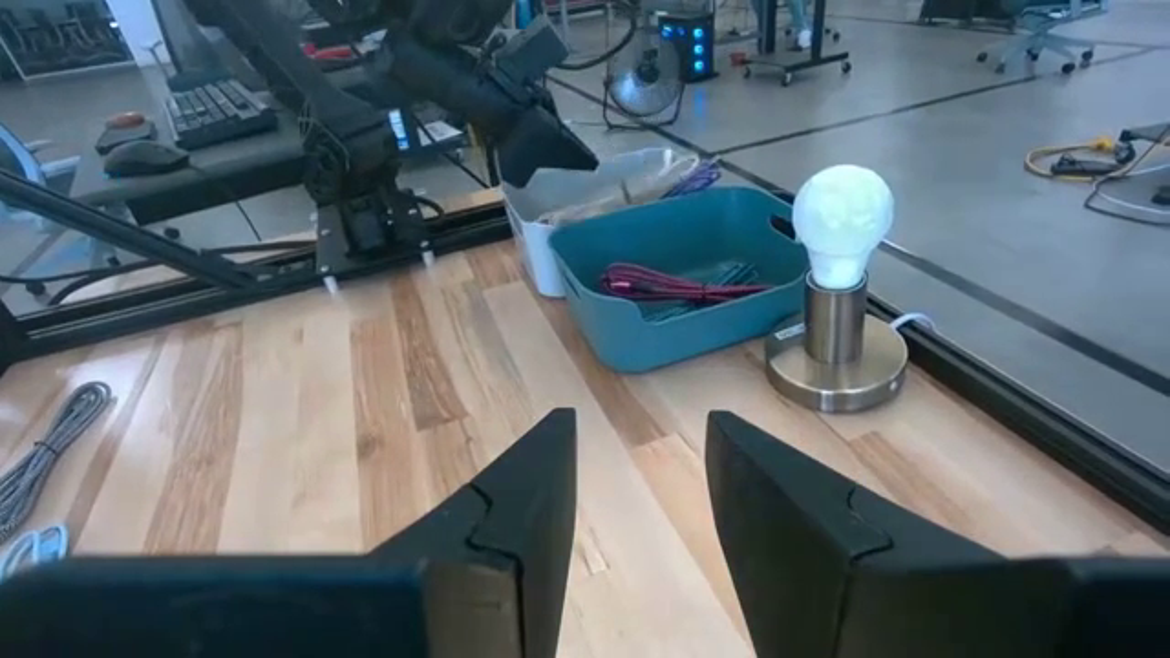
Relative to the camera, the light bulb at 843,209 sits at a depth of 13.8 inches.
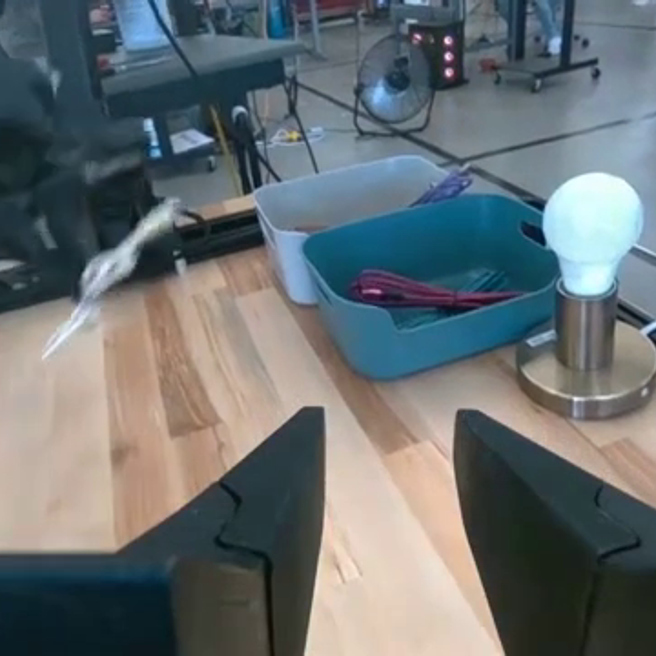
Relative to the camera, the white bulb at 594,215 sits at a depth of 13.9 inches.
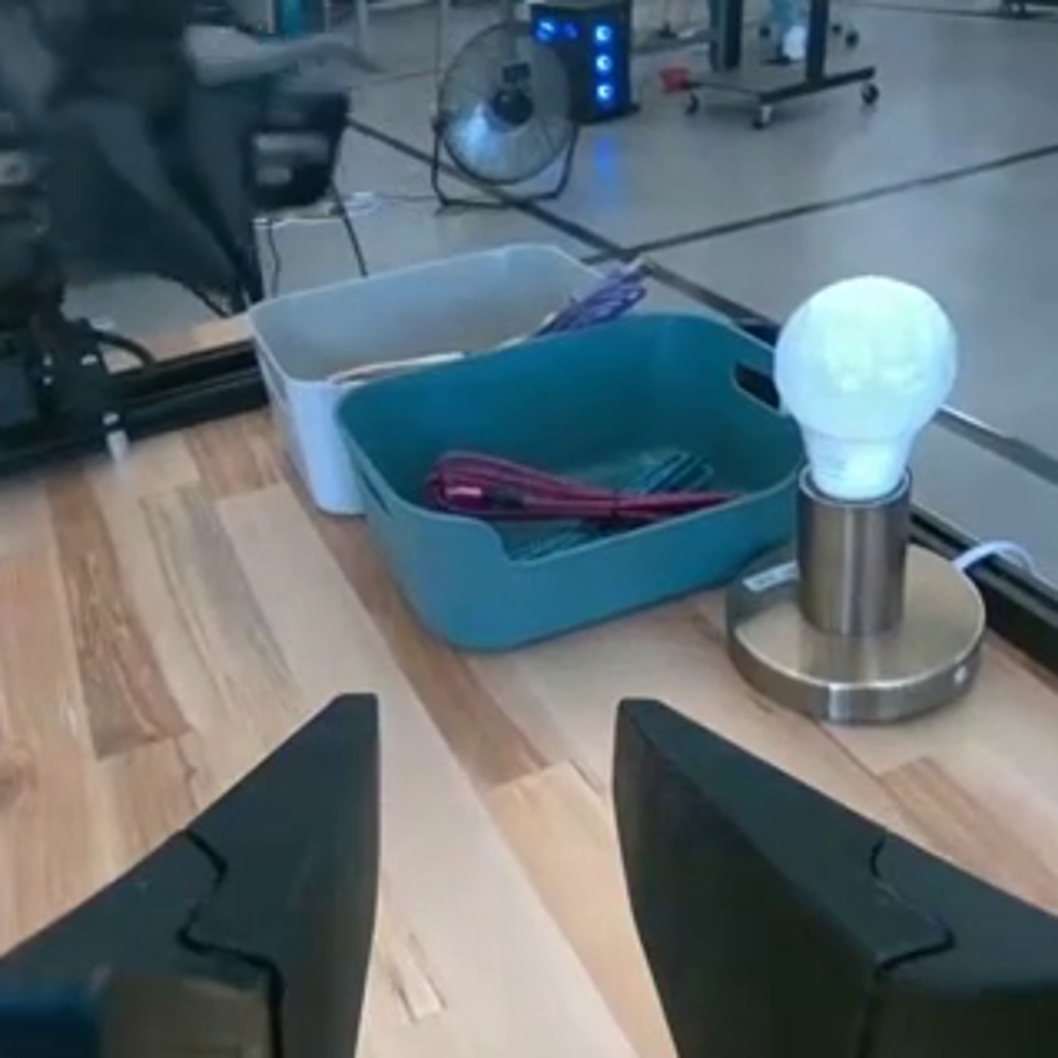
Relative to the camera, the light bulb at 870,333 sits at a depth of 13.9 inches.
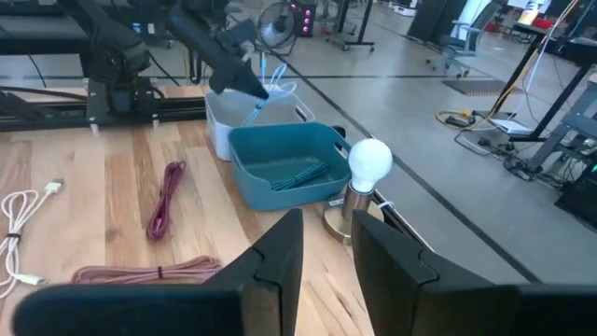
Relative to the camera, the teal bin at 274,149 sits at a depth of 22.3 inches.
